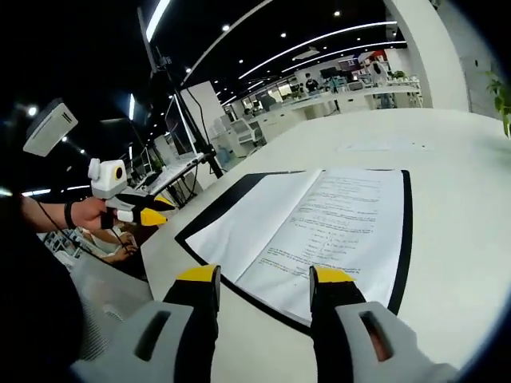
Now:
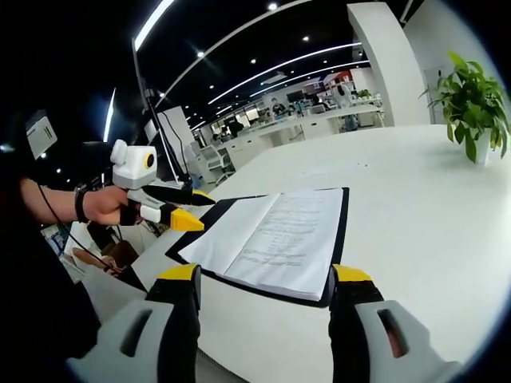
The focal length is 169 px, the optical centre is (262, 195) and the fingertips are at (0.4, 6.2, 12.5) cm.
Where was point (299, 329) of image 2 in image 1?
out of view
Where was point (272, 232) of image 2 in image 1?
[312, 226]
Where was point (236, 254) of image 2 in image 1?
[257, 253]
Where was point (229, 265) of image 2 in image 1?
[245, 268]
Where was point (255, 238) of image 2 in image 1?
[287, 232]
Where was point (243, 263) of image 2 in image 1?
[265, 270]
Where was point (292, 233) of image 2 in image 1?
[341, 230]
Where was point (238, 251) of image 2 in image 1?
[260, 248]
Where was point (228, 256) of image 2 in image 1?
[246, 254]
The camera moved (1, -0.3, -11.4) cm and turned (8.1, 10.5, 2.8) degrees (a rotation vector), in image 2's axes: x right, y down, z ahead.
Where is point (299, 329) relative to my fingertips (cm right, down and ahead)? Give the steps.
In image 1: out of view, so can't triangulate
Estimated depth ≈ 16.4 cm
Right of the camera ≈ 4.8 cm
Down from the camera ≈ 17.5 cm
Offset = (right, down, depth) − fingertips = (4.8, 17.5, 16.4) − (0.4, 6.2, 12.5) = (4.4, 11.3, 3.9) cm
Between the fingers? no
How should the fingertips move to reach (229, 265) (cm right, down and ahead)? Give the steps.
In image 1: (245, 268)
Lens distortion: small
Corrected for the turn = (245, 268) rotated by (-8.1, -10.5, -2.8) degrees = (215, 303)
Parallax in y = 303 − 265 = 38 px
Pixels from centre = 303 − 195 = 108 px
Depth = (focal length × move down − pixels from centre × move ahead) / parallax = (169 × (-0.3) − 108 × (-11.4)) / 38 = (-50.7 − (-1231.2)) / 38 = 1180.5 / 38 = 31.1 cm
Right of the camera ≈ -6.4 cm
Down from the camera ≈ 13.9 cm
Offset = (right, down, depth) − fingertips = (-6.4, 13.9, 31.1) − (0.4, 6.2, 12.5) = (-6.8, 7.7, 18.6) cm
Between the fingers? no
